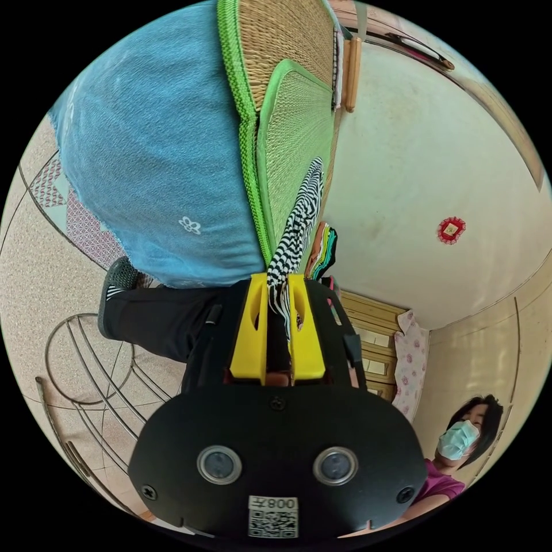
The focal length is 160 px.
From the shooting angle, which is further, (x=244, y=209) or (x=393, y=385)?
(x=393, y=385)

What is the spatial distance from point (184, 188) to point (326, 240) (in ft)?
4.45

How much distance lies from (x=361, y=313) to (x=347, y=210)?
1.56 metres

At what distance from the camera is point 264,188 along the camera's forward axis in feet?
0.46

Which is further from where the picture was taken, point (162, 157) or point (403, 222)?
point (403, 222)

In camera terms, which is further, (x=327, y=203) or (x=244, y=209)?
(x=327, y=203)

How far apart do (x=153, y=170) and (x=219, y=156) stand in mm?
59

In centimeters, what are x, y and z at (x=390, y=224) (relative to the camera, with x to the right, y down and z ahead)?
(102.3, -50.7, 120.0)

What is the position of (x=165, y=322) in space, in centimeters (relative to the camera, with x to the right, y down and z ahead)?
(-21.5, 8.1, 26.3)

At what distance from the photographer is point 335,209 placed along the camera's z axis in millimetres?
1322

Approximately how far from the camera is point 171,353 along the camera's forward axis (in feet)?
0.86

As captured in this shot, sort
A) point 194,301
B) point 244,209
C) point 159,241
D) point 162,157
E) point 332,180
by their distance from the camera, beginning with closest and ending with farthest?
point 162,157 → point 244,209 → point 159,241 → point 194,301 → point 332,180

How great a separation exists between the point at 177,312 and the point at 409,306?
2913 mm

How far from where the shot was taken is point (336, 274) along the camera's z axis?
211.2 cm

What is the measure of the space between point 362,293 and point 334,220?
137.2cm

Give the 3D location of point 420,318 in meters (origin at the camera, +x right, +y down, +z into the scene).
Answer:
(2.565, 0.679, 2.155)

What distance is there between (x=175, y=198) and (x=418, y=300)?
2.79m

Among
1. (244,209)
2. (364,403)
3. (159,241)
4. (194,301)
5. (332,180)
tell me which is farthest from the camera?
(332,180)

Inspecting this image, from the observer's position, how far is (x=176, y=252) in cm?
22.3

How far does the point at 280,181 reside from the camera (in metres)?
0.17

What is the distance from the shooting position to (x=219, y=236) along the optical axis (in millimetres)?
169

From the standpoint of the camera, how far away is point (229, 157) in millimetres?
98

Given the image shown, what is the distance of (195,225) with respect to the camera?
0.498 ft
